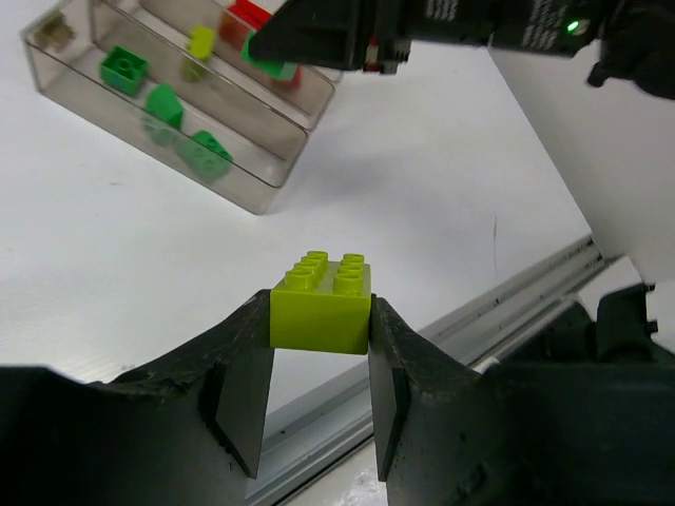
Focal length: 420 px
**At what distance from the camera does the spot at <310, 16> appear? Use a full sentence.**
The spot at <310, 16> lies at roughly 25.3 centimetres from the camera.

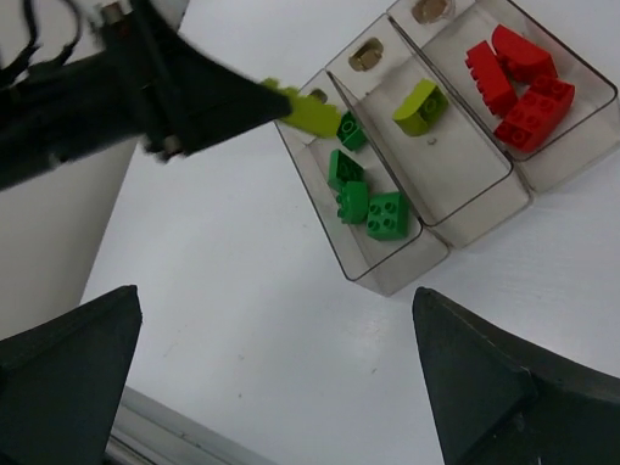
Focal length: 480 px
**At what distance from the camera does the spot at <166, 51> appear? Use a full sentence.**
The spot at <166, 51> lies at roughly 28.2 centimetres from the camera.

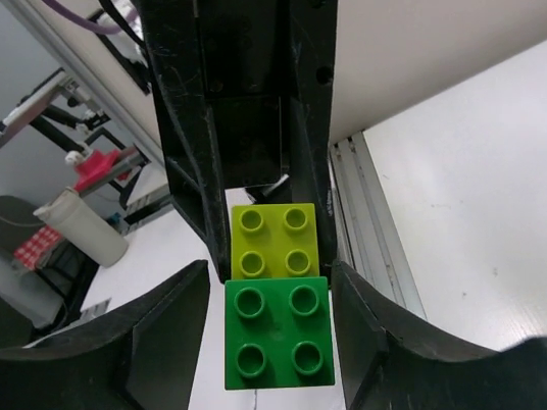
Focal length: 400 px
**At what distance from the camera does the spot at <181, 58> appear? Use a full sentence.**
The spot at <181, 58> lies at roughly 16.7 centimetres from the camera.

